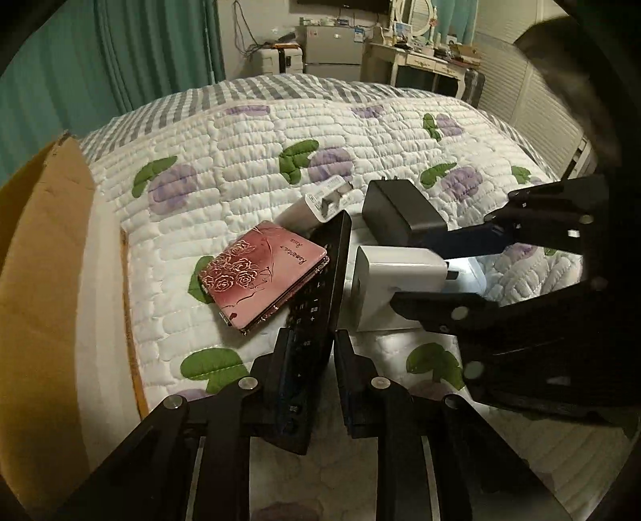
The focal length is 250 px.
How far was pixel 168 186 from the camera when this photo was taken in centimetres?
17.7

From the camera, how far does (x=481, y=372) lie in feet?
0.200

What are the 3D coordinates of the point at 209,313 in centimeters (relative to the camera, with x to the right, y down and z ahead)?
(-6.3, 2.4, 14.6)

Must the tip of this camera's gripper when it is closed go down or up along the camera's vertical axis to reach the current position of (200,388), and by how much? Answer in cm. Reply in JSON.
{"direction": "down", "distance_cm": 3.1}

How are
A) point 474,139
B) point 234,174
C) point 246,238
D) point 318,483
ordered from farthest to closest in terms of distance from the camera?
point 474,139 > point 234,174 > point 246,238 > point 318,483

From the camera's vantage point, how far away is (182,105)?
9.41 inches

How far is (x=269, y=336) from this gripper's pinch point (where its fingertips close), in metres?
0.026

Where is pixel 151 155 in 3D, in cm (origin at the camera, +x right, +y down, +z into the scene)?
(-15.2, -11.4, 18.1)

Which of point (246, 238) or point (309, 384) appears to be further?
point (246, 238)

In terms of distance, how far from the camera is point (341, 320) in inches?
6.13

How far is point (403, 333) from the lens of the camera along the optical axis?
150mm

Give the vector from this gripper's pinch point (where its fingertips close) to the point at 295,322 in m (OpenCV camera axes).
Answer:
(-0.008, -0.007, 0.010)

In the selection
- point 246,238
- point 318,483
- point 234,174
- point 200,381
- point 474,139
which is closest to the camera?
point 318,483

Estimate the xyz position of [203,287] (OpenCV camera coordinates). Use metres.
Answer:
(-0.072, 0.009, 0.155)

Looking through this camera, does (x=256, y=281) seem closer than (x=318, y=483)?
No

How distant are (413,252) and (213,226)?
0.150m

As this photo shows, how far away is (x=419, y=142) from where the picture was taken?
0.781 feet

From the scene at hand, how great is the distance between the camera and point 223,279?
14.9 cm

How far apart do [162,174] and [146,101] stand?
2063 millimetres

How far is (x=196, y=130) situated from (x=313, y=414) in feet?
0.807

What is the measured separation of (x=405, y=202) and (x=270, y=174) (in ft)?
0.378

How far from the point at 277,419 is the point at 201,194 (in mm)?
181

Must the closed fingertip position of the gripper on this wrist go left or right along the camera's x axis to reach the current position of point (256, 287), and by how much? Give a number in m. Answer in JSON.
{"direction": "left", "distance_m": 0.031}

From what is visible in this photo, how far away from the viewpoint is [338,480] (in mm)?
97

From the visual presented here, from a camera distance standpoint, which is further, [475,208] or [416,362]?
[475,208]

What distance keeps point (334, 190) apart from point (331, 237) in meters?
0.037

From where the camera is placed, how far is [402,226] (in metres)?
0.159
